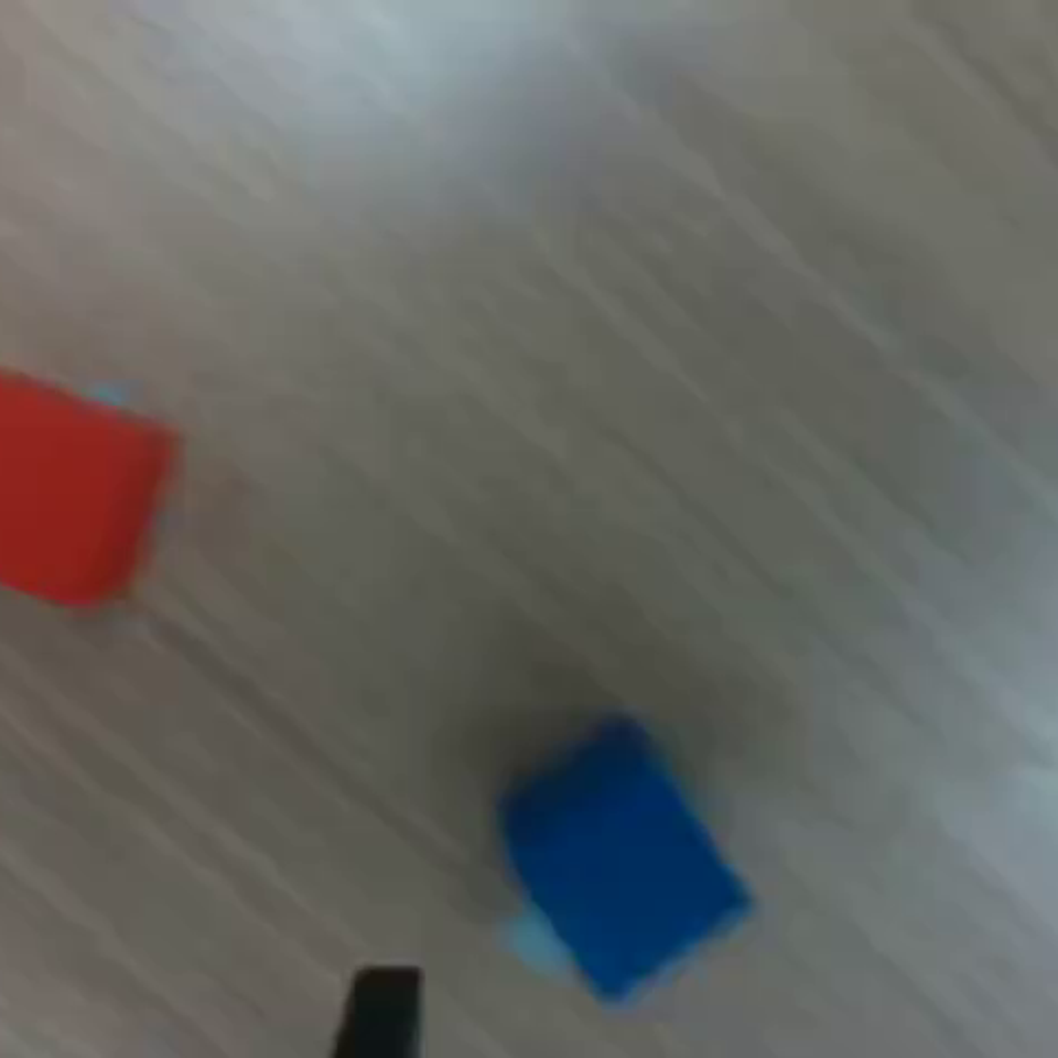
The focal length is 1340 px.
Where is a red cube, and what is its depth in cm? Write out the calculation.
Location: (34, 486)
Edge pixels: (3, 582), (64, 393)
Size in the image = sqrt((64 - 3)^2 + (582 - 393)^2) = 199 px
Physical size: about 2.5 cm
Depth = focal length * physical size / size in the image = 1340 * 2.5 / 199 = 16.8 cm
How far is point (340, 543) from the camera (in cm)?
20.2
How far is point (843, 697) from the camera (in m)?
0.210
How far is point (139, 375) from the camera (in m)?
0.198
